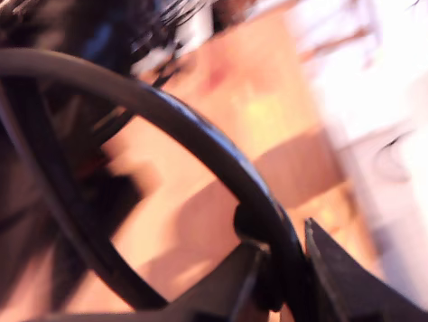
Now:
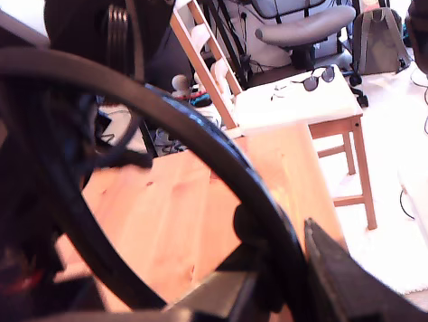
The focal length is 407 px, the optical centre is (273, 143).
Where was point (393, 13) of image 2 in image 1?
out of view
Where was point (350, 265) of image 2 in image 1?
on the gripper
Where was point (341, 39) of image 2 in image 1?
out of view
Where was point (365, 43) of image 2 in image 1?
out of view
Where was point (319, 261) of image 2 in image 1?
on the gripper
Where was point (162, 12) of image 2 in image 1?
moved
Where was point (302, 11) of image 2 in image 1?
out of view
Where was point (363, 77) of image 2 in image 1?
out of view
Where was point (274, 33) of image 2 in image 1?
out of view
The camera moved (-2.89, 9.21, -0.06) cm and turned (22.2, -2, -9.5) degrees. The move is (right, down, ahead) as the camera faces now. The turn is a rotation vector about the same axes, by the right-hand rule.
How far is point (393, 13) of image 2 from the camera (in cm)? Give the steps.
In image 1: out of view, so can't triangulate
Estimated depth ≈ 258.0 cm
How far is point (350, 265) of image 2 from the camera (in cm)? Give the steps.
In image 1: it moves with the camera, so can't triangulate
Estimated depth ≈ 9.7 cm
